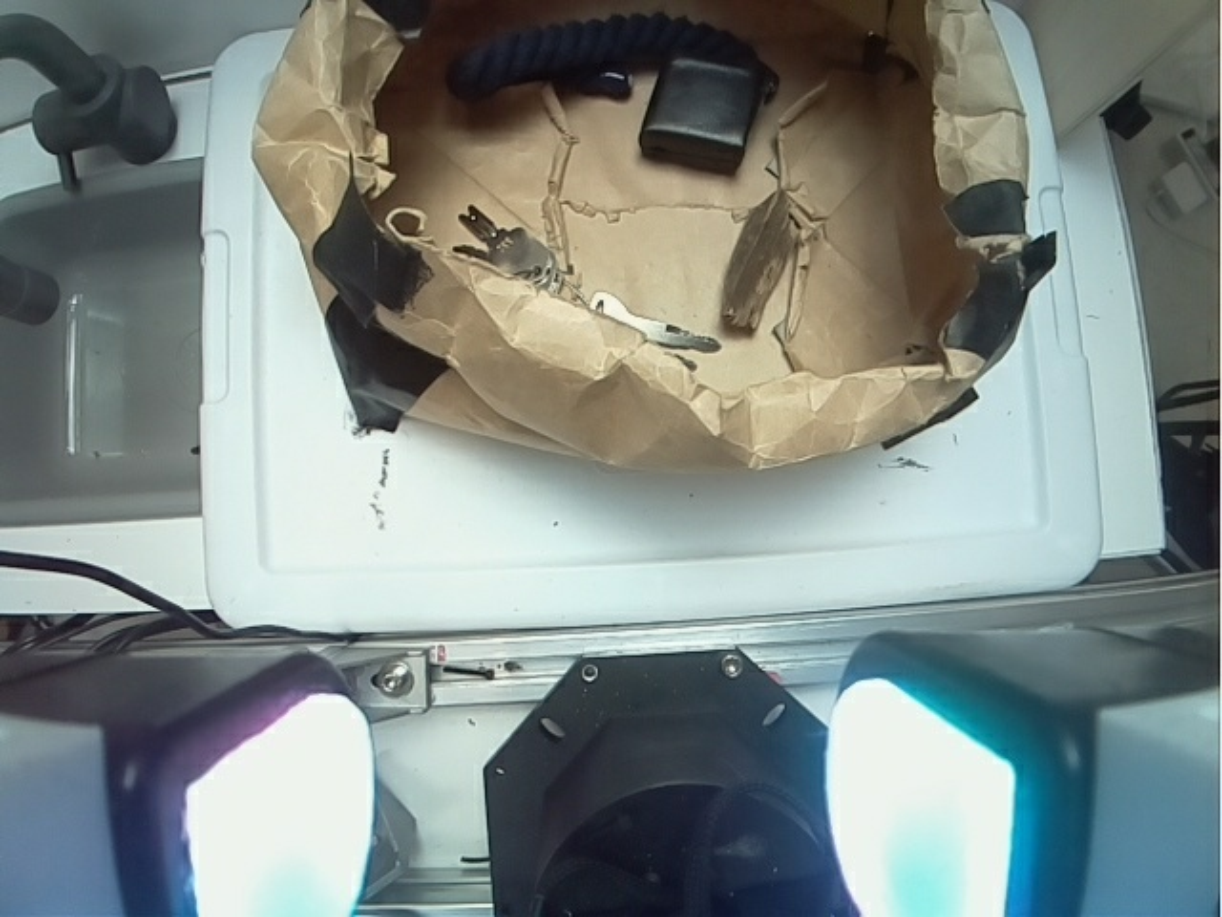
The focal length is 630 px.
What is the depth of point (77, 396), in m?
0.290
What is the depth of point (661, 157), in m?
0.290
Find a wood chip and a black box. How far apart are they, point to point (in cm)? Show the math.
Wood chip: at (758, 268), depth ≈ 28.3 cm
Black box: at (705, 111), depth ≈ 27.0 cm
Offset in the image plane ≈ 7.1 cm
Depth offset = 28.3 − 27.0 = 1.3 cm
Straight-line distance = √(offset in the image plane² + depth offset²) = √(7.1² + 1.3²) = 7.2 cm
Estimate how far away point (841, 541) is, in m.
0.281
